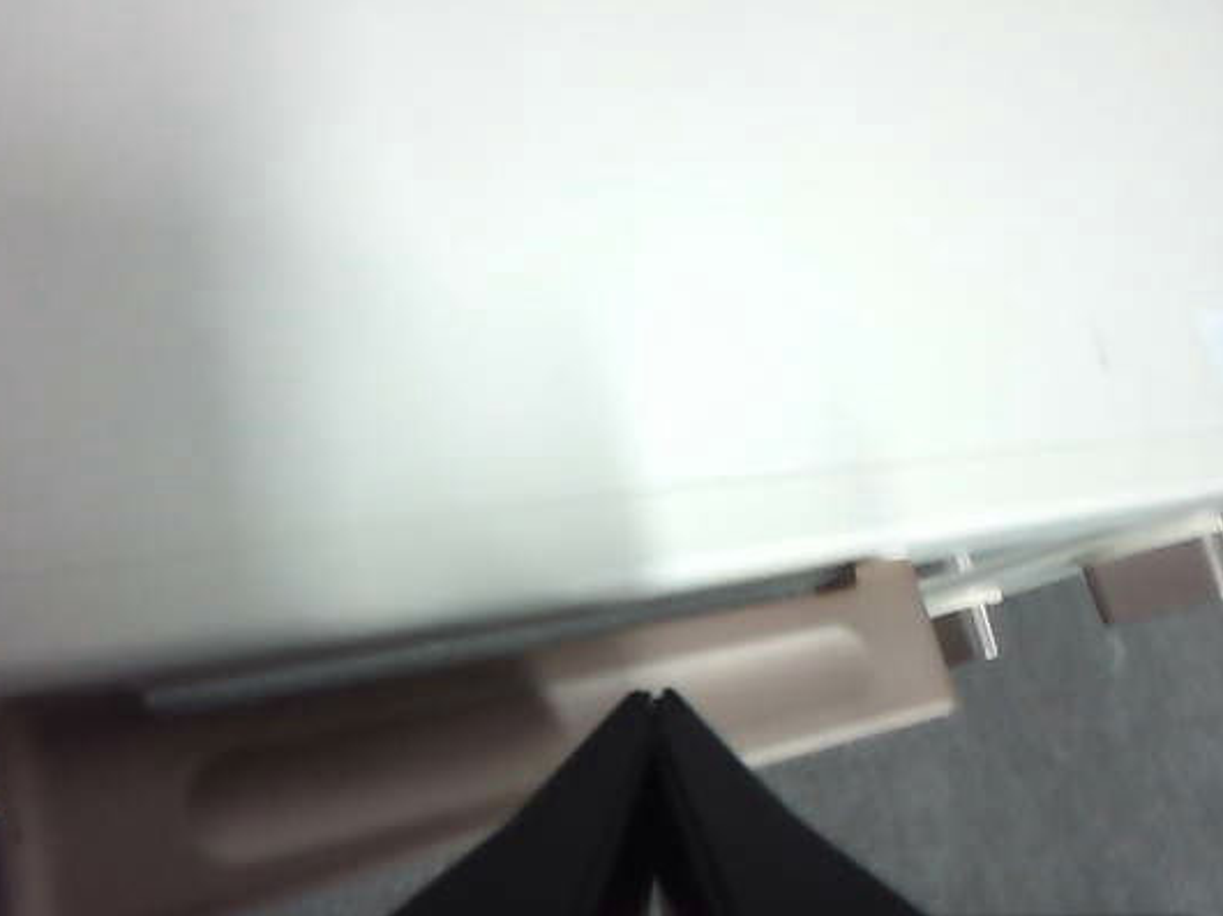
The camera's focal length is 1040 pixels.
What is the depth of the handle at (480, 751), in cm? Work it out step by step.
Real span ≈ 13.7 cm
Endpoints: (0, 833), (946, 672)
Span in the image = √((946 - 0)² + (833 - 672)²) = 960 px
Distance = focal length · real span / span in the image = 1040 · 13.7 / 960 = 14.8 cm
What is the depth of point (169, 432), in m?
0.123
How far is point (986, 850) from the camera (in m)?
0.412
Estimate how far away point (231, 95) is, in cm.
13.9
